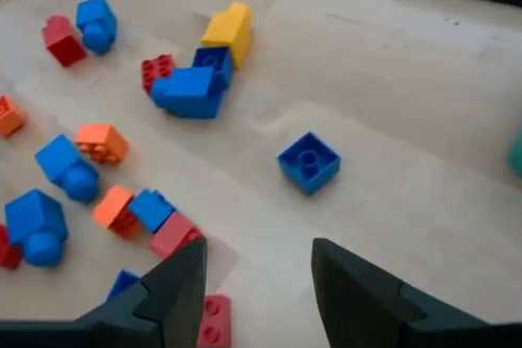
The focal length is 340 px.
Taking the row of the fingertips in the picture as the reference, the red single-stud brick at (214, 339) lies below it.
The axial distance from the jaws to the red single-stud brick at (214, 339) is 6.7 cm.
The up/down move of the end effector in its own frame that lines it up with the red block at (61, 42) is 7.7 cm up.
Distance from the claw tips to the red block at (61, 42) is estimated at 36.6 cm.
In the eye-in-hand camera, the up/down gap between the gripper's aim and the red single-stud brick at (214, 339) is 10.1 cm down.
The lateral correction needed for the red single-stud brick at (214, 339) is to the left.
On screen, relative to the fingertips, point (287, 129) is higher.
